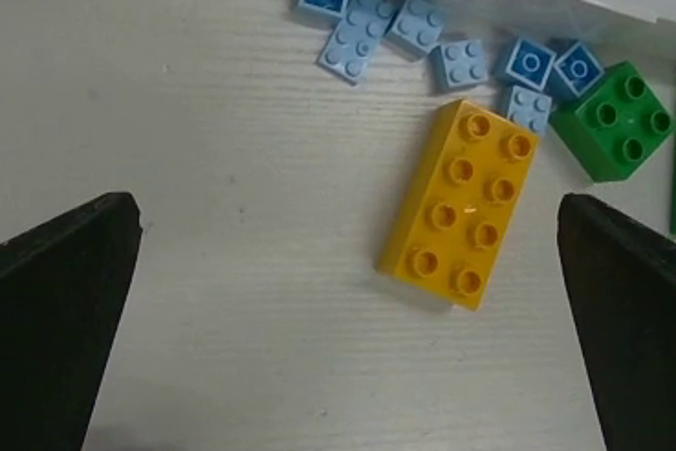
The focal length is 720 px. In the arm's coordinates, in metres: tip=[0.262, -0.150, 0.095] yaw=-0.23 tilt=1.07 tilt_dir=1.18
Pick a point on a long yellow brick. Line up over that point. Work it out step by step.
Long yellow brick: at (458, 204)
Where the gripper would land: (290, 223)
Gap right in the image ≈ 0.053 m
Gap up in the image ≈ 0.006 m
Image right, in the arm's axes = (cos(yaw), sin(yaw)) = (cos(-0.23), sin(-0.23)) = (0.974, -0.228)
Image up, in the arm's axes = (-sin(yaw), cos(yaw)) = (0.228, 0.974)
Move = gap right × image right + gap up × image up = 0.053 × (0.974, -0.228) + 0.006 × (0.228, 0.974) = (0.053, -0.006) m
Goal = tip + move = (0.262, -0.150) + (0.053, -0.006) = (0.315, -0.156) m
Distance to move = √(0.053² + (-0.006)²) = 0.053 m
Lined up before moving (within 0.02 m)? 0.053 ≥ 0.02, so no
